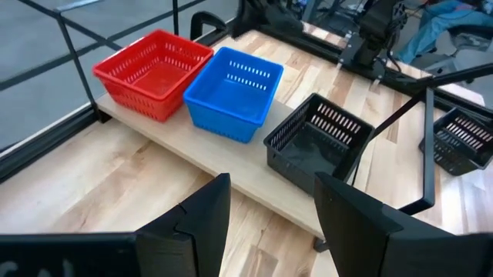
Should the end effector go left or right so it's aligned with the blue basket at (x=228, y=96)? left
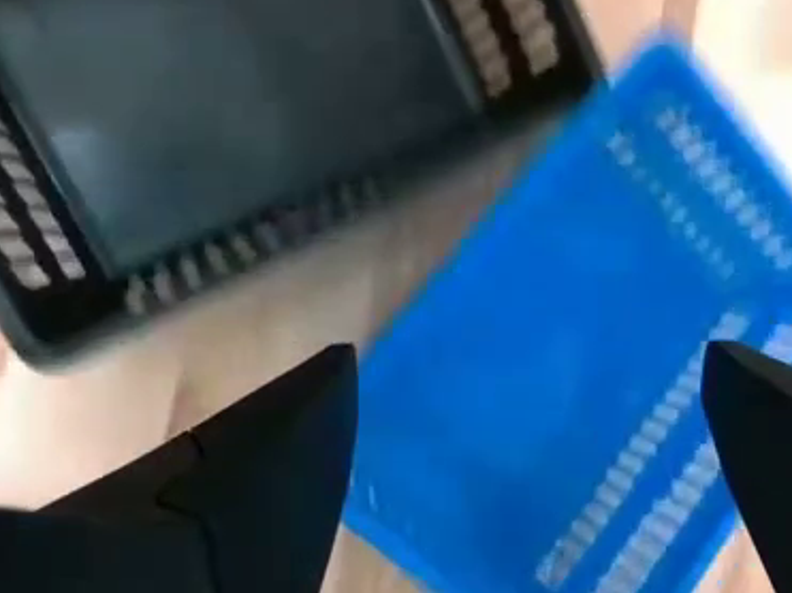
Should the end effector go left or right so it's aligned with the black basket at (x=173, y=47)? left
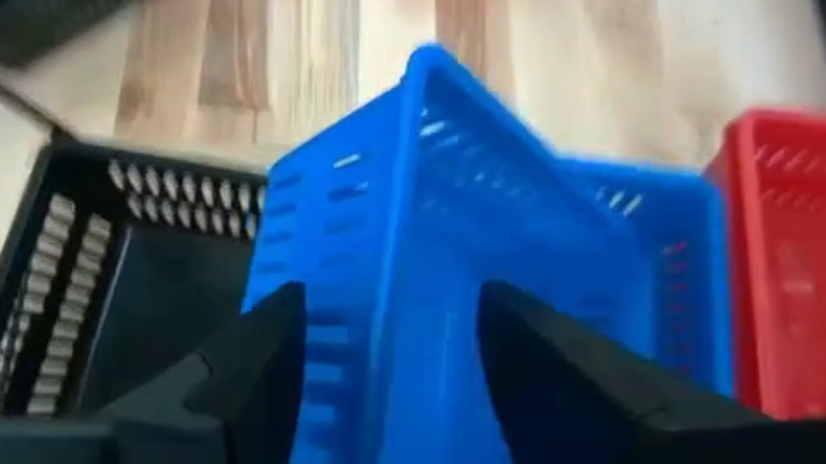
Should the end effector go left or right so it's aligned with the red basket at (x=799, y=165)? right
